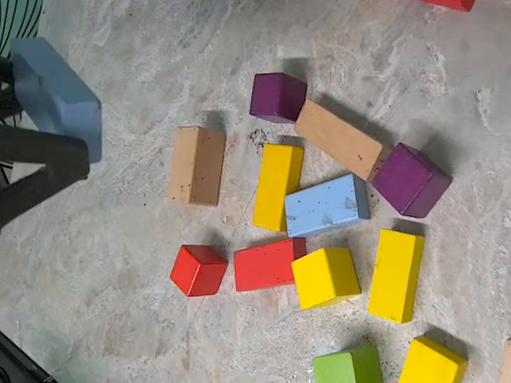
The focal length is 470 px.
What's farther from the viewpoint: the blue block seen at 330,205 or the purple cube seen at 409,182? blue block
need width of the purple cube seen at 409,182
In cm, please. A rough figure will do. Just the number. 4
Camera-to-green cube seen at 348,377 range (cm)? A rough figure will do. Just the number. 28
